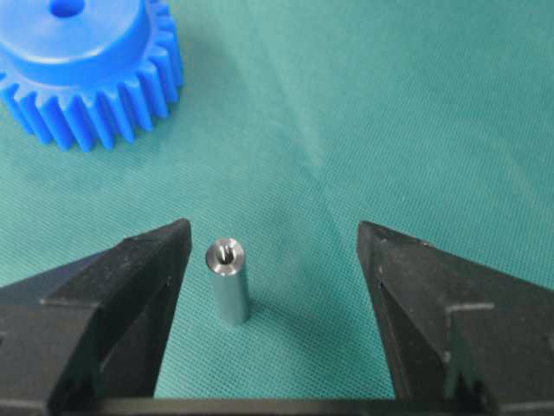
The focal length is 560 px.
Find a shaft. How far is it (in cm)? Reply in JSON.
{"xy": [228, 282], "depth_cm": 16.9}
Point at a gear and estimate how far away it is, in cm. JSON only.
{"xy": [86, 64], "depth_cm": 21.3}
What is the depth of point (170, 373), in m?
0.196
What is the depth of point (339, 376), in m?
0.196
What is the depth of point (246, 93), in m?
0.259
